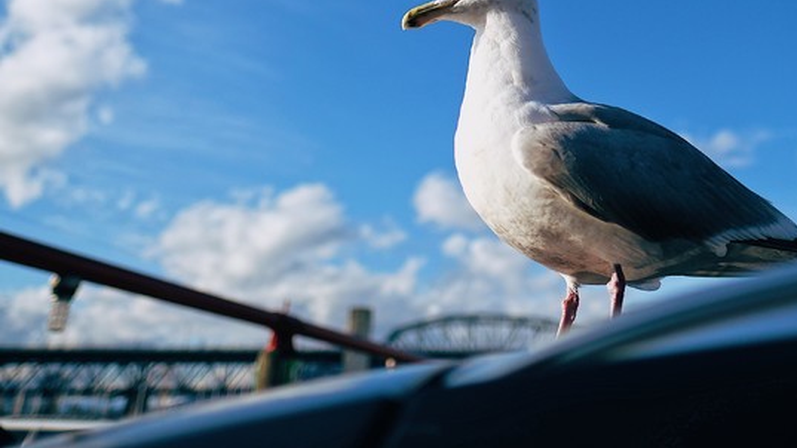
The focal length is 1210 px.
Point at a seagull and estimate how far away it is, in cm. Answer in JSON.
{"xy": [589, 165], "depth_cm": 124.8}
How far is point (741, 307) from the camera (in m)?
0.669
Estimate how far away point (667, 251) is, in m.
1.274
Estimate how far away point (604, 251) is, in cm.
124.1
